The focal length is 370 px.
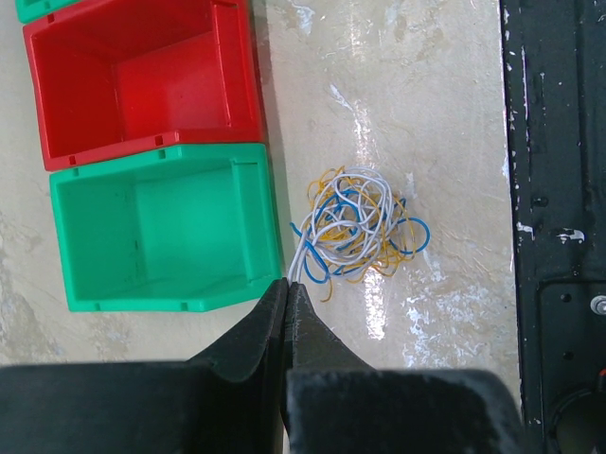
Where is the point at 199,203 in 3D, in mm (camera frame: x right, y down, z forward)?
(-104, -25, 348)

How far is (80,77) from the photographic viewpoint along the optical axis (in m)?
0.330

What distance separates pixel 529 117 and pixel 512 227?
75 millimetres

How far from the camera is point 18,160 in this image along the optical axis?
432 mm

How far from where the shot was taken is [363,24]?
282mm

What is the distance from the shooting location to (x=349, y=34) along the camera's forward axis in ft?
0.938

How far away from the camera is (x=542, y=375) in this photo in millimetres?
259

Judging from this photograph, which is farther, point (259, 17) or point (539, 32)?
point (259, 17)

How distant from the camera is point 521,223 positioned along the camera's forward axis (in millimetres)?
255

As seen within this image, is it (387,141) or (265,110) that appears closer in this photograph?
(387,141)

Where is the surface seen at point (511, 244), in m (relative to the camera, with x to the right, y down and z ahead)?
(0.144, 0.010, 0.261)

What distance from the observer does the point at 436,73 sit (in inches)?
10.52

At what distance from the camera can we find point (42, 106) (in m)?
0.299

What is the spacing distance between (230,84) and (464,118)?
0.573ft

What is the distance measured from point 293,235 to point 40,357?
1.253 ft

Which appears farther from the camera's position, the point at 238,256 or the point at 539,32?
the point at 238,256

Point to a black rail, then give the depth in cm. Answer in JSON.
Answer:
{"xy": [559, 189], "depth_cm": 24.5}

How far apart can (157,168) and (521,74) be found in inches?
10.66
